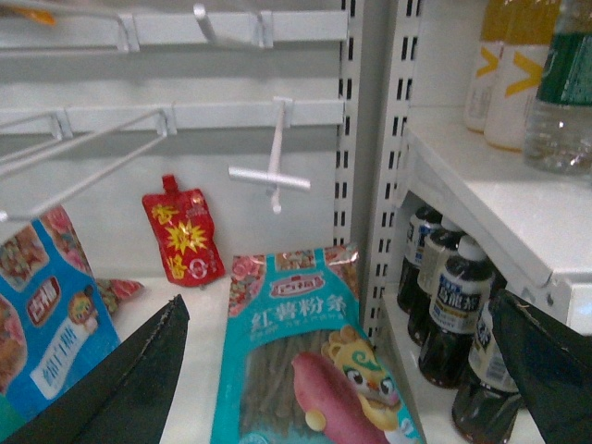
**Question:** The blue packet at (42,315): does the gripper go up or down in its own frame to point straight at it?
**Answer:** down

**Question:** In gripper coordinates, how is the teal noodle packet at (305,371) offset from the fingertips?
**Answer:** left 0.2 inches, then down 9.9 inches, then forward 7.2 inches

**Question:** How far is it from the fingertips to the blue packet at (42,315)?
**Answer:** 12.0 inches

